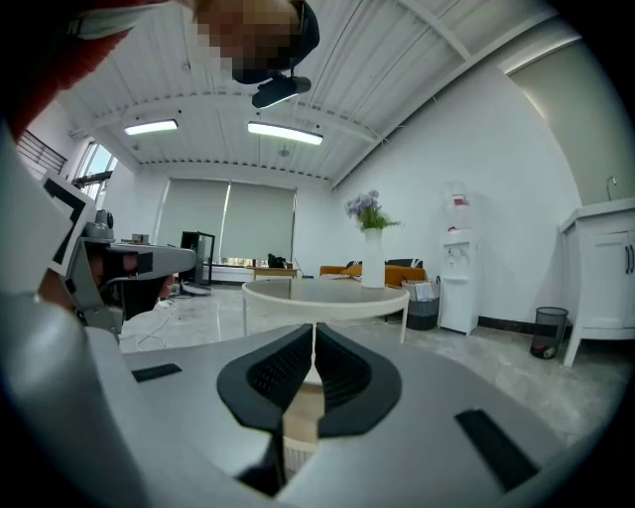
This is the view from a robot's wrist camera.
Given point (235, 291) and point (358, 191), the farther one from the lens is point (358, 191).
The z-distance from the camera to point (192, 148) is 230 centimetres.
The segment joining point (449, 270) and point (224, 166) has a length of 455 centimetres.
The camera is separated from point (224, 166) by 305 centimetres.
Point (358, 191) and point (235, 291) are 307 centimetres apart.
